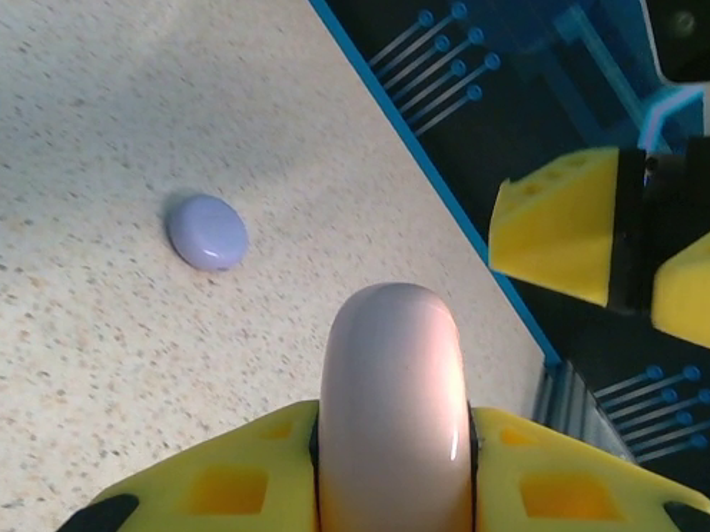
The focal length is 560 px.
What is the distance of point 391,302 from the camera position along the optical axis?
7.8 centimetres

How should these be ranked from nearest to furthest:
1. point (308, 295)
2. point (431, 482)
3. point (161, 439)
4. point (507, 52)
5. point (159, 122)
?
point (431, 482) < point (161, 439) < point (159, 122) < point (308, 295) < point (507, 52)

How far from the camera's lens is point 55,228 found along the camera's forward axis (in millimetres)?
281

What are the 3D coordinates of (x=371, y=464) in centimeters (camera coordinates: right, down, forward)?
(0.2, 2.3, 6.6)

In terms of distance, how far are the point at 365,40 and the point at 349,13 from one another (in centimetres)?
4.1

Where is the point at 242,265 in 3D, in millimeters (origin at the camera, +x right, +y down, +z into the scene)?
(-72, -1, 366)

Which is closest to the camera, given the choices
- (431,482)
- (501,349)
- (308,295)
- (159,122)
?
(431,482)

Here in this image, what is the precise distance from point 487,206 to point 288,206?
364 millimetres

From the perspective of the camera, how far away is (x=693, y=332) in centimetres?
11.8

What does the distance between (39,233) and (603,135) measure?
58.5 cm

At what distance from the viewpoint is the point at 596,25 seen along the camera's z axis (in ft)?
1.948

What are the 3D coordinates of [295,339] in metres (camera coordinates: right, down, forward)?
(-0.038, 0.048, 0.370)

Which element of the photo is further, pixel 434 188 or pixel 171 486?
pixel 434 188

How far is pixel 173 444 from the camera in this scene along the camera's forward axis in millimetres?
276

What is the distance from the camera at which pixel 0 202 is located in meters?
0.267

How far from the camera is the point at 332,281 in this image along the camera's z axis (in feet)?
1.416

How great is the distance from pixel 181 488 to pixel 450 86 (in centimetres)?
68.2

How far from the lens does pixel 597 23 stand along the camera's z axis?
23.33 inches

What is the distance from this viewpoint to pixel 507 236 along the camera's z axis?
0.173m

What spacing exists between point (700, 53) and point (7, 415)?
0.935 ft

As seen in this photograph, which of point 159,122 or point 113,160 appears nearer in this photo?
point 113,160

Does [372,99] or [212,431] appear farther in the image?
[372,99]

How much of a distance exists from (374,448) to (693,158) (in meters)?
0.172
